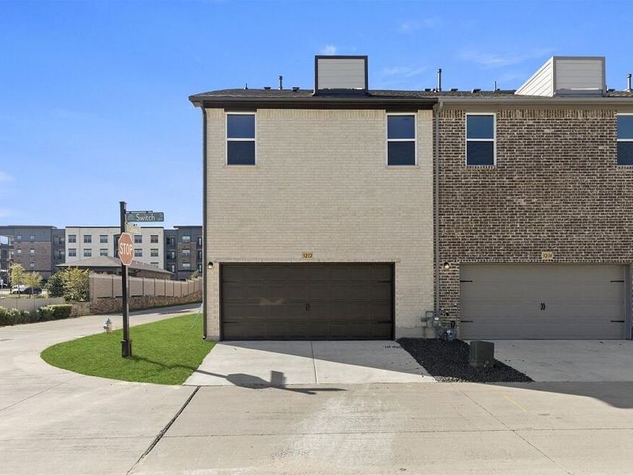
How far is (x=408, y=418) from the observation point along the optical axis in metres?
6.70

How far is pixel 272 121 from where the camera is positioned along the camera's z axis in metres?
13.7

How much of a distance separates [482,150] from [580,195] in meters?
3.17

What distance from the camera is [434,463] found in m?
5.16

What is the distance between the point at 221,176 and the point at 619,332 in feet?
42.2

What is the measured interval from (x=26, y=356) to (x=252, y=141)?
8294 millimetres

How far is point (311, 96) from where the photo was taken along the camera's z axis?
14.4 m

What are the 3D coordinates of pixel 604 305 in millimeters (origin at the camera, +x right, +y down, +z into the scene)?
(8768, 2055, 13894)

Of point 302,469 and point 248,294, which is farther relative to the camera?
point 248,294

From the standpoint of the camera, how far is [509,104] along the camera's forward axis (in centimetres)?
1367

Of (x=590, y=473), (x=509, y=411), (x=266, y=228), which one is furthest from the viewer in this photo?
(x=266, y=228)

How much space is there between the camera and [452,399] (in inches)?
302

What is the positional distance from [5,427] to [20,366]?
4658mm

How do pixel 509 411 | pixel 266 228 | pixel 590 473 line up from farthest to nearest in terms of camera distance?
1. pixel 266 228
2. pixel 509 411
3. pixel 590 473

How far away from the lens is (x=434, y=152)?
45.3 ft

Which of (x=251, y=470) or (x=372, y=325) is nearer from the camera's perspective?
(x=251, y=470)

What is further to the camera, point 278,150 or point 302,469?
point 278,150

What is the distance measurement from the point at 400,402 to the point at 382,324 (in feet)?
20.7

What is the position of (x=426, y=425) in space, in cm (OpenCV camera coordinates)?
(153, 262, 639)

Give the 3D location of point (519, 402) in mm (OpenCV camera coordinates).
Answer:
(3316, 2694, 7481)

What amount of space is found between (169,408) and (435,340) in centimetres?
838

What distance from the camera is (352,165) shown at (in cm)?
1368

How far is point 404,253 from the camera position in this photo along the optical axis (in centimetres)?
1364
